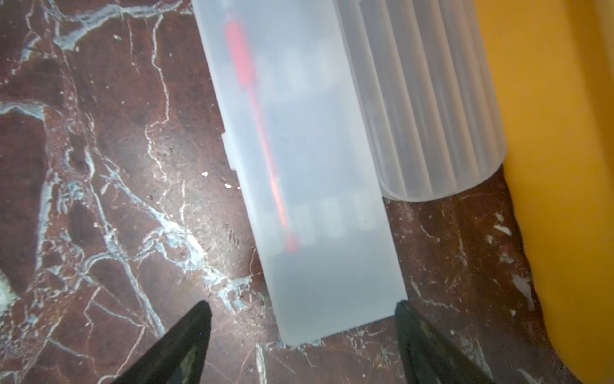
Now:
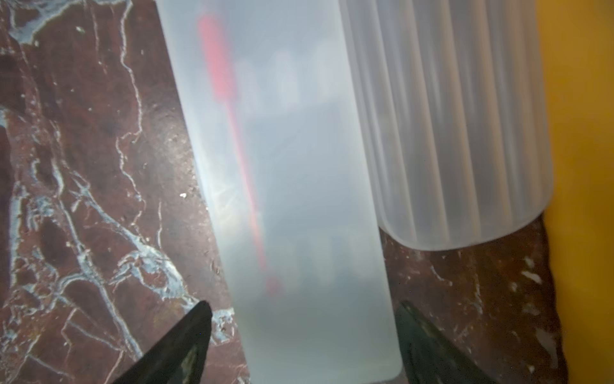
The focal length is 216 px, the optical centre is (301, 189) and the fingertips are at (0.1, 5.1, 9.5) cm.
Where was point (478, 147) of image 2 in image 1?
[447, 121]
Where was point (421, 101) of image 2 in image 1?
[401, 88]
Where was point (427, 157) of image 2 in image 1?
[409, 131]
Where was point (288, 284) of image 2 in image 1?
[306, 241]
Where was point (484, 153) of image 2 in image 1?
[452, 125]
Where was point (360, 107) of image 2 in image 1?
[354, 94]
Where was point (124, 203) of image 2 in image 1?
[150, 183]
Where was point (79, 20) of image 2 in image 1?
[116, 29]
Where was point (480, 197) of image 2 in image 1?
[452, 158]
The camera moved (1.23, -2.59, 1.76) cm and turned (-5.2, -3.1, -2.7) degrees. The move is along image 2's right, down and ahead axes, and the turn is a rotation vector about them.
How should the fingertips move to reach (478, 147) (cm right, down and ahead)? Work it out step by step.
Same point in image 1: (447, 121)
Lens distortion: small
Corrected for the turn = (447, 121) rotated by (5.2, 3.1, 2.7) degrees = (474, 103)
Parallax in y = 103 - 147 = -44 px
Pixels from centre = 103 - 189 = -86 px
Depth = (focal length * move down - pixels from centre * move ahead) / parallax = (216 * (-2.59) - (-86) * 1.76) / (-44) = (-559.44 - (-151.36)) / (-44) = -408.08 / (-44) = 9.3 cm
Right of the camera = (x - centre x) * depth / focal length = (478 - 301) * 9.3 / 216 = 7.6 cm
Down from the camera = (y - centre y) * depth / focal length = (147 - 189) * 9.3 / 216 = -1.8 cm
From the fingertips = (right, down, depth) - fingertips = (7.6, -1.8, 9.3) - (0.1, 5.1, 9.5) = (7.5, -6.9, -0.2) cm
Between the fingers? no
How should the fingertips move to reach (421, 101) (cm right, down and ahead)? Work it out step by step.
Same point in image 1: (401, 88)
Lens distortion: small
Corrected for the turn = (401, 88) rotated by (5.2, 3.1, 2.7) degrees = (426, 65)
Parallax in y = 65 - 101 = -36 px
Pixels from centre = 65 - 189 = -124 px
Depth = (focal length * move down - pixels from centre * move ahead) / parallax = (216 * (-2.59) - (-124) * 1.76) / (-36) = (-559.44 - (-218.24)) / (-36) = -341.2 / (-36) = 9.5 cm
Right of the camera ~ 5.3 cm
Down from the camera ~ -3.6 cm
From the fingertips = (right, down, depth) - fingertips = (5.3, -3.6, 9.5) - (0.1, 5.1, 9.5) = (5.2, -8.7, 0.0) cm
Between the fingers? no
